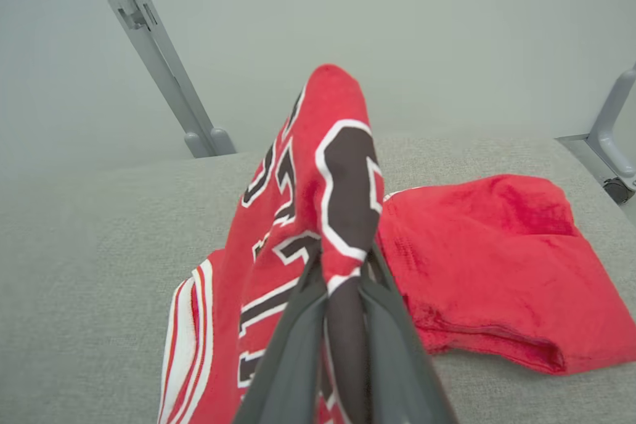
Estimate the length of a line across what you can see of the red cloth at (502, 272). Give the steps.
Physical size ≈ 14.4 cm
Endpoints: (463, 184), (547, 373)
Size in the image = √((547 - 463)² + (373 - 184)²) = 207 px
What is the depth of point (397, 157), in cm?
36.5
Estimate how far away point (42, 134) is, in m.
0.728
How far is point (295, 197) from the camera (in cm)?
10.1
